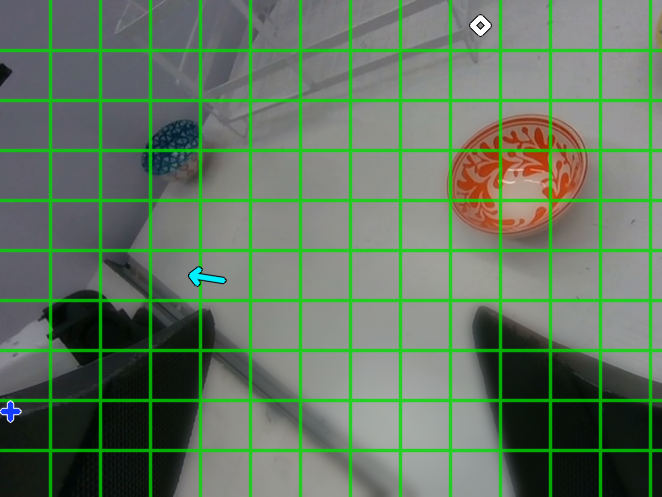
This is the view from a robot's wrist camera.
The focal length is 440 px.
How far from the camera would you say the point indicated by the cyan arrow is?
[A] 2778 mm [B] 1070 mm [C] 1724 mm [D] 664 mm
[D] 664 mm
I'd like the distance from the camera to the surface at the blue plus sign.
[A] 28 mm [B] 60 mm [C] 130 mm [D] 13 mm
[B] 60 mm
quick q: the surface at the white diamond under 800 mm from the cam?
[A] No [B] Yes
[B] Yes
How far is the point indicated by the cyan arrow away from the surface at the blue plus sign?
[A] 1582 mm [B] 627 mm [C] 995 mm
[B] 627 mm
